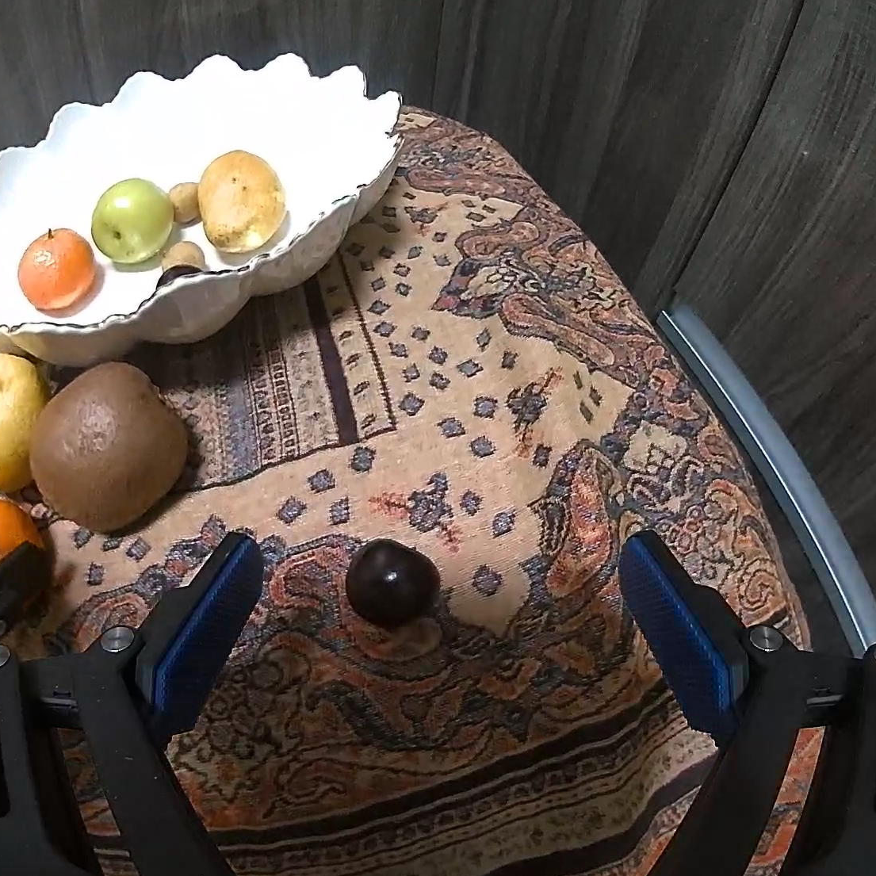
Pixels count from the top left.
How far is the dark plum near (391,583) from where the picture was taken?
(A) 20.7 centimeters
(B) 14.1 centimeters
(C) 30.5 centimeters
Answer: (B) 14.1 centimeters
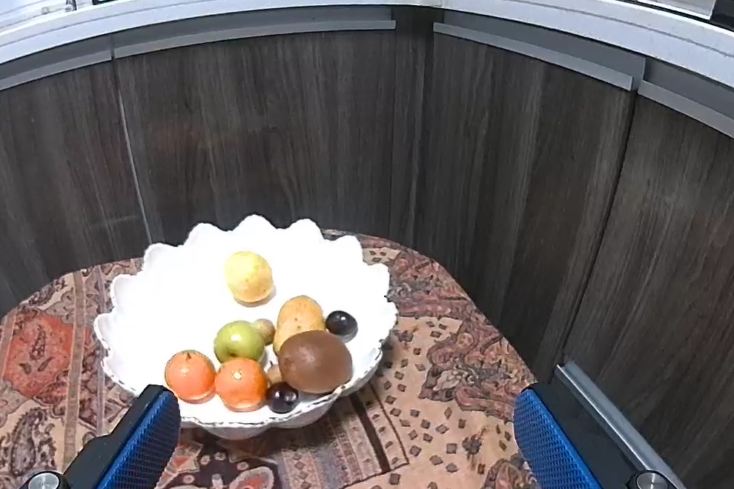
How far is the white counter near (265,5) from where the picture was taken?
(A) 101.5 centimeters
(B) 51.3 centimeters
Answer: (B) 51.3 centimeters
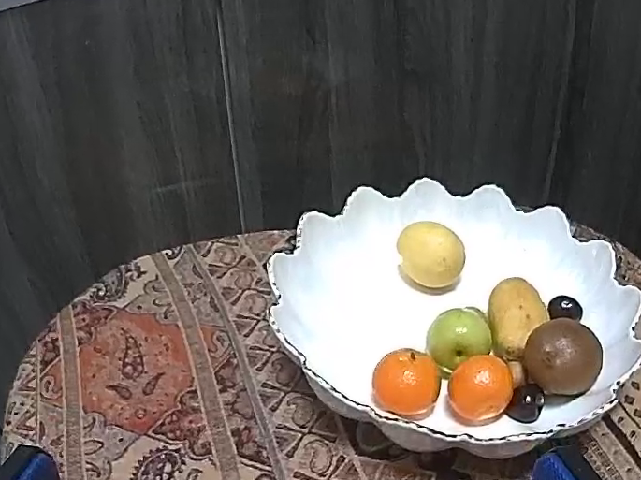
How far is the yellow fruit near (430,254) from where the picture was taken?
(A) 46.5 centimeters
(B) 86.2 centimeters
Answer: (A) 46.5 centimeters
